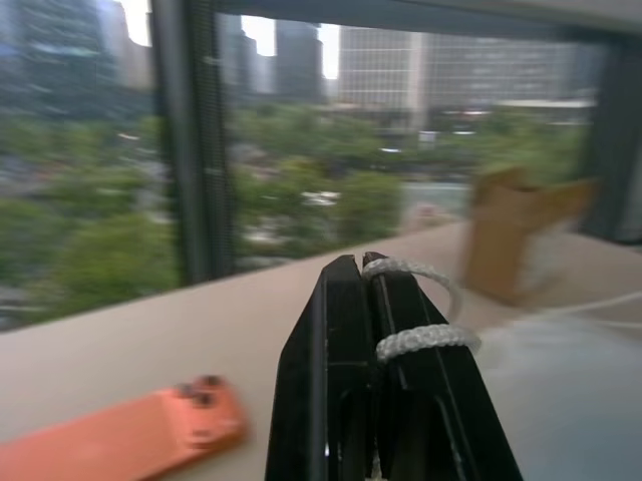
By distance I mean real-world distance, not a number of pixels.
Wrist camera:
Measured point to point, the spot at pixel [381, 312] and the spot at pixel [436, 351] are 1.2 centimetres apart.
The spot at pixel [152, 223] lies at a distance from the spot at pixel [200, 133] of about 25.3 centimetres.
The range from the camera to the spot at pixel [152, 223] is 90.8 centimetres.
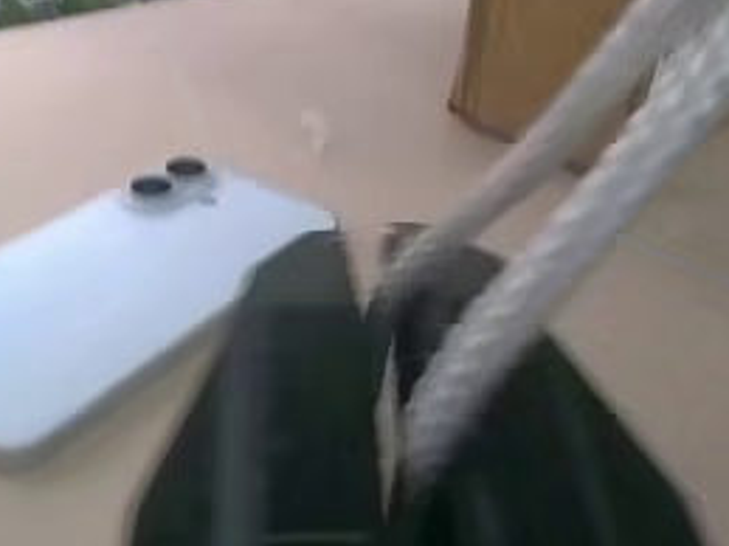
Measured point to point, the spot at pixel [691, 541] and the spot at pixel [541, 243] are 2.2 centimetres apart.
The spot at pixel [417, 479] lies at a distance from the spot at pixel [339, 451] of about 0.5 centimetres.
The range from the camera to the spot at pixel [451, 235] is 8.3 centimetres.
